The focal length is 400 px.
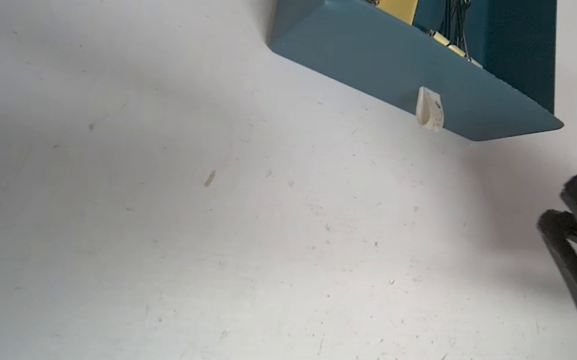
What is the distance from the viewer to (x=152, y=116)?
18.8 centimetres

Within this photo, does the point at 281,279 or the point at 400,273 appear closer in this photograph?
the point at 281,279

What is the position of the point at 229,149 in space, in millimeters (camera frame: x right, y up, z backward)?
(-28, 14, -203)

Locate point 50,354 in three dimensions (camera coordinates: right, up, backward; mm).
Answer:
(-86, -61, -163)

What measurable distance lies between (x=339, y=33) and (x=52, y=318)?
16.1 cm

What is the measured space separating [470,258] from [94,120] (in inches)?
9.82

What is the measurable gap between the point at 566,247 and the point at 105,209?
0.641 feet

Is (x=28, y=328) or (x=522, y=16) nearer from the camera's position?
(x=28, y=328)

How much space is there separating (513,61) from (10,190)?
0.30 meters

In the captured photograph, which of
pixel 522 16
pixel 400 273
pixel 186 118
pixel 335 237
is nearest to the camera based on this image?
pixel 186 118

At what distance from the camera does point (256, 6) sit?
0.22 meters

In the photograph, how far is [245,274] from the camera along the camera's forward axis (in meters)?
0.20

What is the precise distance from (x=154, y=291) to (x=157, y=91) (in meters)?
0.08

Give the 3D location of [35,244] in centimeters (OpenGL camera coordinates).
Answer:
(-9.2, -2.2, -16.5)

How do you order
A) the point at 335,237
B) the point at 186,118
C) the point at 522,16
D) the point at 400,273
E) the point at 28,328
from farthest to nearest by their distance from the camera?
the point at 522,16
the point at 400,273
the point at 335,237
the point at 186,118
the point at 28,328

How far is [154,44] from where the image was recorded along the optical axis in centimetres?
19.1

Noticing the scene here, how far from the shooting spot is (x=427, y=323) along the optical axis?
0.830 feet

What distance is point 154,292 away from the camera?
0.595ft

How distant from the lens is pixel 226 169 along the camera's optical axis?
0.20 meters

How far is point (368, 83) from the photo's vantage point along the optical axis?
23.2 cm

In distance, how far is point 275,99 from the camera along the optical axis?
218 mm

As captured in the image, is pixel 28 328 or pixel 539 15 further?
pixel 539 15

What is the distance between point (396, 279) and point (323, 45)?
0.14 m
